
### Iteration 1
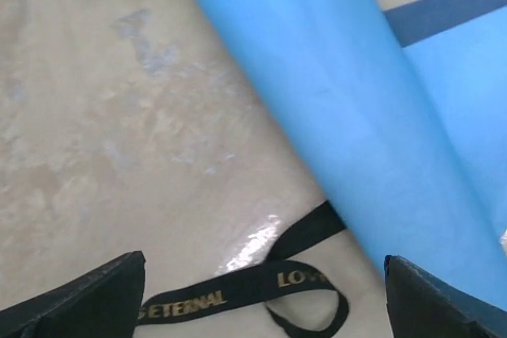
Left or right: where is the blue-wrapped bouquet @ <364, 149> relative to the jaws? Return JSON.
{"value": "right"}

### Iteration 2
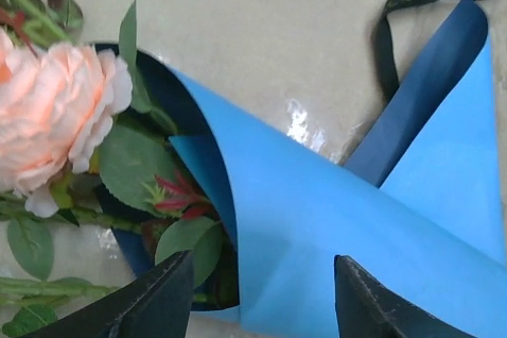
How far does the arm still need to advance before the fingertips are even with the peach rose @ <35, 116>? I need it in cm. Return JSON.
{"value_cm": 3.8}
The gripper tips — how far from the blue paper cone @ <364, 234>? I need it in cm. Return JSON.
{"value_cm": 7.7}
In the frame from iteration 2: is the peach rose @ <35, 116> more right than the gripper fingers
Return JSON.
{"value": false}
